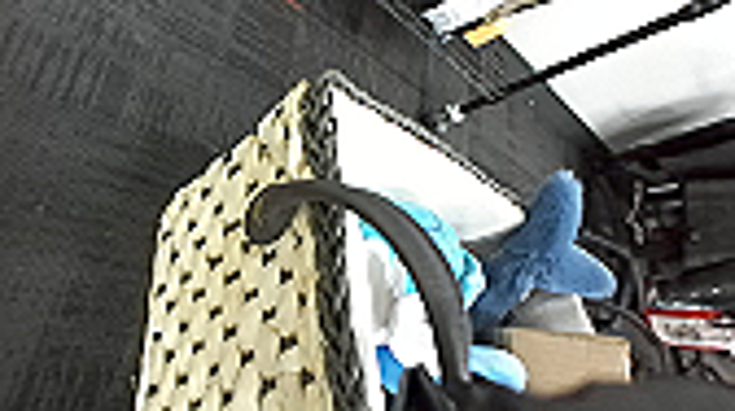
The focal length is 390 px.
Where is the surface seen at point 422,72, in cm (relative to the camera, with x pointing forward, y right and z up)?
(111.6, 17.0, 41.2)

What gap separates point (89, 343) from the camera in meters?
0.489

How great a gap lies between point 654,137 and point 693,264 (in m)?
0.746

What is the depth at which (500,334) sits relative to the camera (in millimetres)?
370

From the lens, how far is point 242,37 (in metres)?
0.725

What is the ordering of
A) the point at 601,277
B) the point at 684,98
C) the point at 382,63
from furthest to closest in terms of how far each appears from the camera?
the point at 684,98 > the point at 382,63 > the point at 601,277

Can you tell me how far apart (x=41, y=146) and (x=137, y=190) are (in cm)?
11.9

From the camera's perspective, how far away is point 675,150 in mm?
1450

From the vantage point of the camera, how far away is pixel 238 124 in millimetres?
688

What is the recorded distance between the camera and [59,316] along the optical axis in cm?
47.3

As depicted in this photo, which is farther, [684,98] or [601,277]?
[684,98]

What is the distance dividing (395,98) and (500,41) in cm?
56.9

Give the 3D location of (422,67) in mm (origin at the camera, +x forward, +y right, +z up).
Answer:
(1122, 171, 427)

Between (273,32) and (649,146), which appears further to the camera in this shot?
(649,146)

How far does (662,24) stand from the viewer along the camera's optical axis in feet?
2.303

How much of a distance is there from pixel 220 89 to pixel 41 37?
0.797 ft

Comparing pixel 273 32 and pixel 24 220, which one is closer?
pixel 24 220

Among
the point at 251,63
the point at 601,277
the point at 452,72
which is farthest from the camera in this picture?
the point at 452,72

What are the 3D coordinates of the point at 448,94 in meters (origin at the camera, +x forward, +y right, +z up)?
(1.184, 0.260, 0.371)

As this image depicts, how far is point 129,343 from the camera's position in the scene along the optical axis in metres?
0.517

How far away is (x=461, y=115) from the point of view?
3.382 feet

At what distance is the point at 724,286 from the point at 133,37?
162.7 centimetres

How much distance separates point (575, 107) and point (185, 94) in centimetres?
155.1
